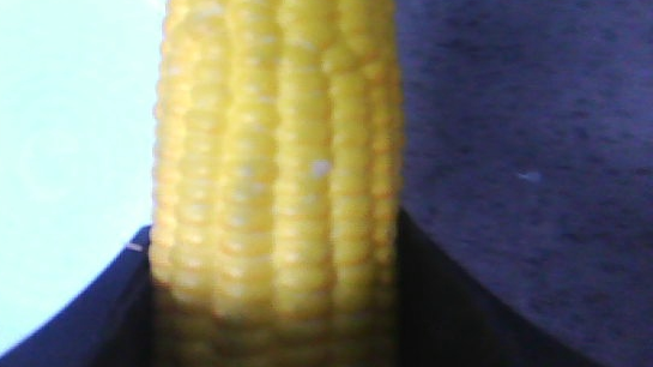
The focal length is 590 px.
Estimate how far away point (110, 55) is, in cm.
23.0
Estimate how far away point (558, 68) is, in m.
0.186
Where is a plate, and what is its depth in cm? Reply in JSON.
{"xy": [23, 35], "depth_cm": 24.3}
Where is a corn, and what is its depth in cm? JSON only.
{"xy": [278, 112], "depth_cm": 8.7}
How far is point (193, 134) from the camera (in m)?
0.090
